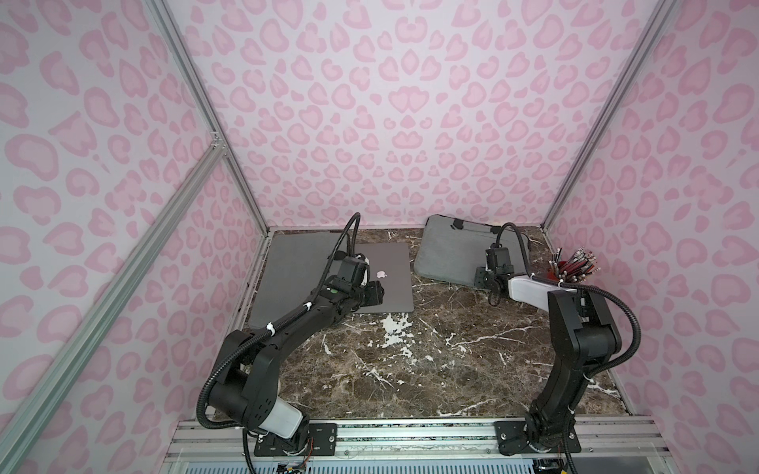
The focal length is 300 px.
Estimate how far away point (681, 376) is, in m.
0.710
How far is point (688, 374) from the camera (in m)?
0.692
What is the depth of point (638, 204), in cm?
82.7
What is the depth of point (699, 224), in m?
0.671
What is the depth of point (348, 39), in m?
0.781
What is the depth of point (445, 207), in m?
1.209
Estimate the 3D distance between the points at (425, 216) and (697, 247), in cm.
80.1
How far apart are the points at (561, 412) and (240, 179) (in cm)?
116.1
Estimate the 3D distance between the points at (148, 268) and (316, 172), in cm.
59.9
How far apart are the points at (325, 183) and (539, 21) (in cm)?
79.2
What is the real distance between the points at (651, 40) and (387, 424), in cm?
119.0
